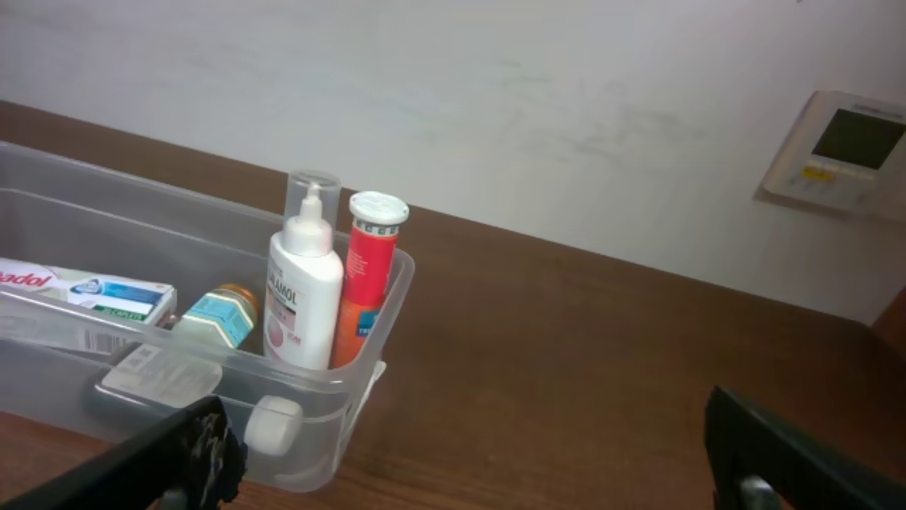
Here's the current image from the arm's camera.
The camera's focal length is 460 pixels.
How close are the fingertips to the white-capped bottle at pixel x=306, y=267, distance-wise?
Distance is 19.3 centimeters.
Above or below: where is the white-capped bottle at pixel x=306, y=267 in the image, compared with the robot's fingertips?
In the image, the white-capped bottle at pixel x=306, y=267 is above the robot's fingertips.
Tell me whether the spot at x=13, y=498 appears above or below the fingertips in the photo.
In the photo, the spot at x=13, y=498 is below the fingertips.
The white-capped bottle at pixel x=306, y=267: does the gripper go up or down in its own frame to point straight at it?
Move the gripper down.
